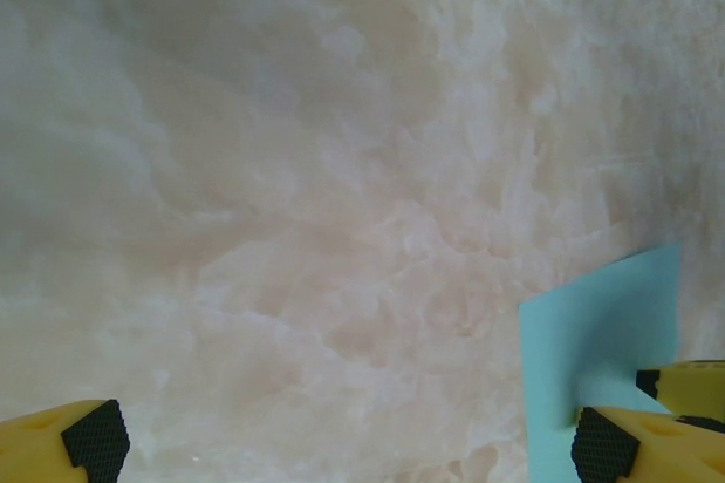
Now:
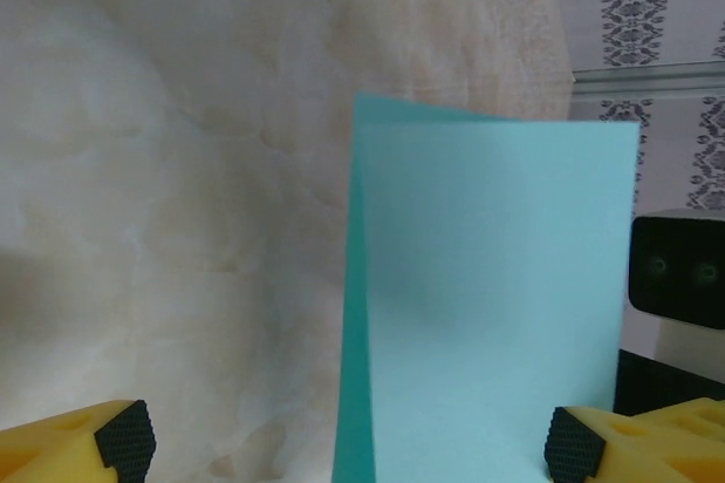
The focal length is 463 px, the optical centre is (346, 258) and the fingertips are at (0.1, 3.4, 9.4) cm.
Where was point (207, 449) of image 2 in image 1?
[448, 452]
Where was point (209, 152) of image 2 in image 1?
[459, 263]
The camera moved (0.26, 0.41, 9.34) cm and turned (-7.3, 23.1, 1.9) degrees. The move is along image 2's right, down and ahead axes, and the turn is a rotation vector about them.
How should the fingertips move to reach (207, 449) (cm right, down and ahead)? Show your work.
Match in image 1: (448, 452)
Lens distortion: small
Without the rotation = (448, 452) rotated by (7.3, -23.1, -1.9) degrees = (263, 384)
Disparity in y = 384 - 449 = -65 px
Pixels from centre = 384 - 258 = 126 px
Depth = (focal length × move down - pixels from centre × move ahead) / disparity = (463 × 0.41 - 126 × 9.34) / (-65) = (189.83 - 1176.84) / (-65) = -987.01 / (-65) = 15.2 cm
Right of the camera = (x - centre x) × depth / focal length = (207 - 346) × 15.2 / 463 = -4.6 cm
Down from the camera = (y - centre y) × depth / focal length = (449 - 258) × 15.2 / 463 = 6.3 cm
Offset = (right, down, depth) - fingertips = (-4.6, 6.3, 15.2) - (0.1, 3.4, 9.4) = (-4.7, 2.9, 5.8) cm
If I closed now, would that point be between the fingertips? no
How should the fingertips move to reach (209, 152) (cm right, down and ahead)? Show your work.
Match in image 1: (459, 263)
Lens distortion: small
Without the rotation = (459, 263) rotated by (7.3, -23.1, -1.9) degrees = (268, 203)
Disparity in x = 268 - 209 = 59 px
Pixels from centre = 268 - 346 = -78 px
Depth = (focal length × move right - pixels from centre × move ahead) / disparity = (463 × 0.26 - (-78) × 9.34) / 59 = (120.38 - (-728.52)) / 59 = 848.9 / 59 = 14.4 cm
Right of the camera = (x - centre x) × depth / focal length = (209 - 346) × 14.4 / 463 = -4.3 cm
Down from the camera = (y - centre y) × depth / focal length = (152 - 258) × 14.4 / 463 = -3.3 cm
Offset = (right, down, depth) - fingertips = (-4.3, -3.3, 14.4) - (0.1, 3.4, 9.4) = (-4.4, -6.7, 5.0) cm
If I closed now, would that point be between the fingertips? no
